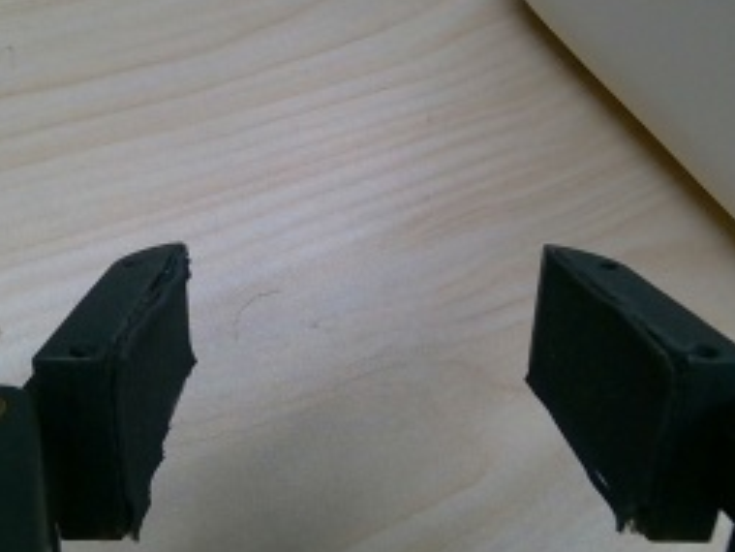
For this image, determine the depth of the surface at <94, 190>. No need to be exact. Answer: 15 centimeters
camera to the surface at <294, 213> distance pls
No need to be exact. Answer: 15 centimeters
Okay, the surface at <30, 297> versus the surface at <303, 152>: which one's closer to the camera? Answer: The surface at <30, 297>
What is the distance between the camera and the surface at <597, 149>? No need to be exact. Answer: 18 centimeters
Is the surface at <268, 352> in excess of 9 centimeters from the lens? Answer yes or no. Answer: Yes
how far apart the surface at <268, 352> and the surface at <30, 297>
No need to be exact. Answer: 5 centimeters
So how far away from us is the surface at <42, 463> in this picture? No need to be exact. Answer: 6 centimeters
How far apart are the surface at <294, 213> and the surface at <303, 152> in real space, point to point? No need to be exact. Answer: 2 centimeters
